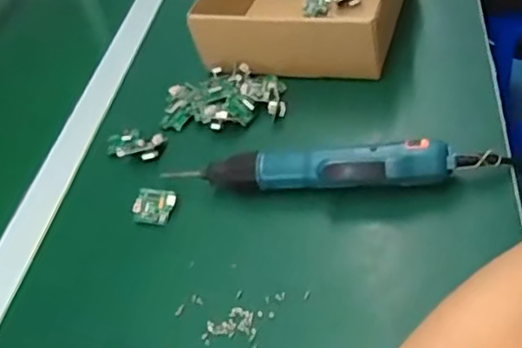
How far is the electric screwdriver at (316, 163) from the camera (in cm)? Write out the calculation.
Opposite edges: (173, 179), (500, 154)
Physical size parallel to the image plane: about 26.4 cm
Size in pixels = sqrt((500 - 173)^2 + (179 - 154)^2) = 328 px
Focal length: about 590 px
Distance from the camera = focal length * physical size / size in pixels = 590 * 26.4 / 328 = 47.5 cm
